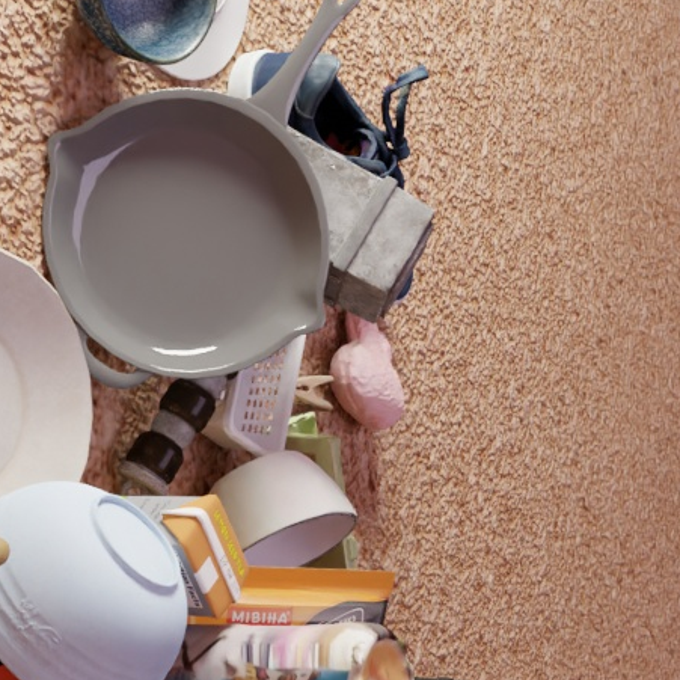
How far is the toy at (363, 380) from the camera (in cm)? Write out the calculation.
Endpoints: (347, 314), (383, 431)
Real size: about 11.0 cm
Size in the image = sqrt((383 - 347)^2 + (431 - 314)^2) = 122 px
Focal length: about 1380 px
Distance from the camera = focal length * real size / size in the image = 1380 * 11.0 / 122 = 124.4 cm
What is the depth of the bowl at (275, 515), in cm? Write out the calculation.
Endpoints: (238, 543), (344, 490)
Real size: about 9.0 cm
Size in the image = sqrt((344 - 238)^2 + (543 - 490)^2) = 119 px
Distance from the camera = focal length * real size / size in the image = 1380 * 9.0 / 119 = 104.4 cm
